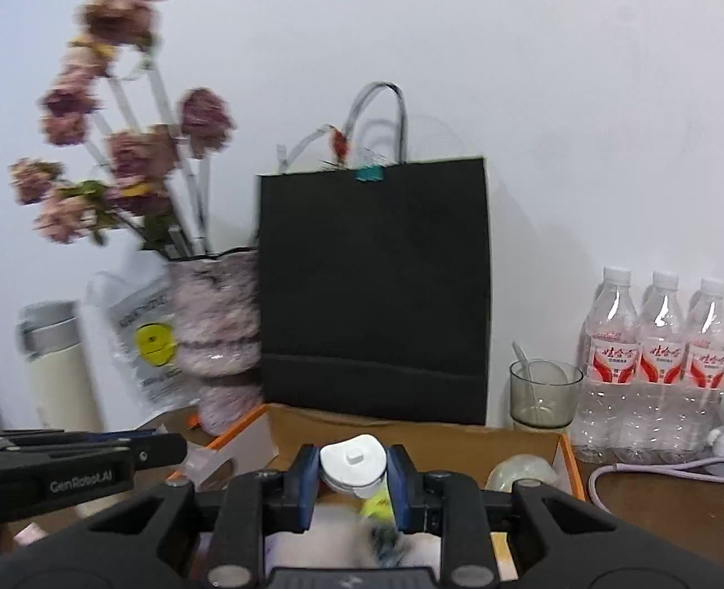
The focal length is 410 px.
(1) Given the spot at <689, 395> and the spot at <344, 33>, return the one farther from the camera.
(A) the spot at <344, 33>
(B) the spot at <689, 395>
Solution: A
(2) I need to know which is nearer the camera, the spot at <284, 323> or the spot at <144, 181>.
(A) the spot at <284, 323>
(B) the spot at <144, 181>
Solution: B
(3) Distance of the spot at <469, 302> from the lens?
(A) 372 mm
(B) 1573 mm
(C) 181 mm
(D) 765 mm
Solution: A
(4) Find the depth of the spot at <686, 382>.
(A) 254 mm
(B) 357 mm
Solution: B
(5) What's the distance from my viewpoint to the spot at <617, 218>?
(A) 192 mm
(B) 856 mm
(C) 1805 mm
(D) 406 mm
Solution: D
